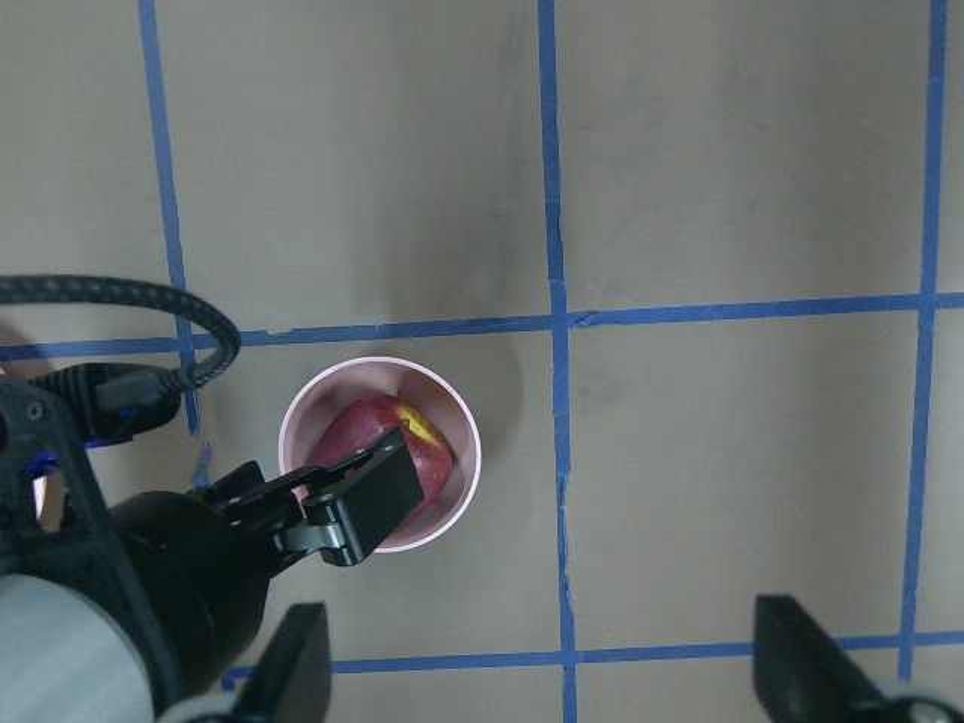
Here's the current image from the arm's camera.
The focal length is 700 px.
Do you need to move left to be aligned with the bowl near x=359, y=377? Yep.
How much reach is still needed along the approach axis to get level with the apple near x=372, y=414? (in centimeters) The apple near x=372, y=414 is 25.9 centimeters ahead.
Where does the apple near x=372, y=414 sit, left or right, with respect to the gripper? Left, I think.
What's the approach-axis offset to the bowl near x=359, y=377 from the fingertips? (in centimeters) Close to 27.1 centimeters.
